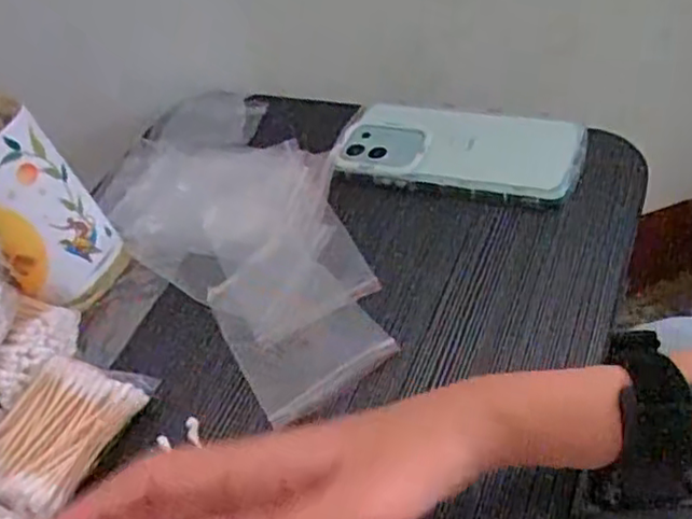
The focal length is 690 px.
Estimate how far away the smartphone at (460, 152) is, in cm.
47.5
